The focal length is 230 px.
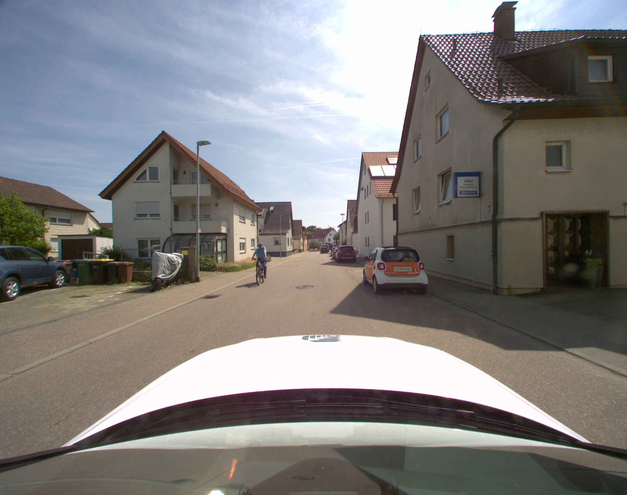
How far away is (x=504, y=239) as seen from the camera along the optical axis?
6558 mm

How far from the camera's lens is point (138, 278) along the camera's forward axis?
10.7m

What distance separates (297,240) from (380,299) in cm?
6042

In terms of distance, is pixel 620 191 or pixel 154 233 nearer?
pixel 620 191

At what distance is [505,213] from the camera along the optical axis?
659 cm

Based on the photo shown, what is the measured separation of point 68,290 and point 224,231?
9968mm

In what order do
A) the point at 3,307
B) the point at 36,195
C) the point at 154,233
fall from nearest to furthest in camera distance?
the point at 3,307
the point at 154,233
the point at 36,195

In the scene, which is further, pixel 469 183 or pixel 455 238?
pixel 455 238

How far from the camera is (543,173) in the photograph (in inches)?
258

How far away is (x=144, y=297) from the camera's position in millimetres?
7331

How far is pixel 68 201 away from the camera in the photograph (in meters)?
25.6

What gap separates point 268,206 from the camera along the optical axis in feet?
137

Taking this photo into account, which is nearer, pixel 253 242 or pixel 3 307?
pixel 3 307

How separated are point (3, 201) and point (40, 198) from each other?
1684cm

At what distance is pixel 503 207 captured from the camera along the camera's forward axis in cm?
657

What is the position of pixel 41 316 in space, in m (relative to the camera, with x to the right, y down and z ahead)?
(-6.41, 1.60, 5.44)

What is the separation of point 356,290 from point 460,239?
13.9ft

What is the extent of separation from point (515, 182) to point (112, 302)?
39.2 feet

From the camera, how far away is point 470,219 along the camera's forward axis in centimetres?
800

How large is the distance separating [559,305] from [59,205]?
120 feet

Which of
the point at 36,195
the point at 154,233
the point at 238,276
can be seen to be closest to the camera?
the point at 238,276

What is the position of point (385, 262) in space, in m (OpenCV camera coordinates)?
(2.15, 0.50, 7.45)

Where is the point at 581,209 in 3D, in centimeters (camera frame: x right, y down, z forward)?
(737, -102, 656)
